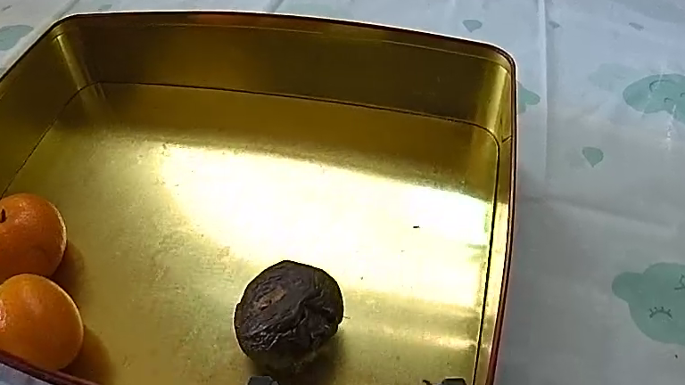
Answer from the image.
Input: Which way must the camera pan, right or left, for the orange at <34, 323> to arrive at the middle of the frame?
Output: Left
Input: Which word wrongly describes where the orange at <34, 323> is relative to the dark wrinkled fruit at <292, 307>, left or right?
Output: Right
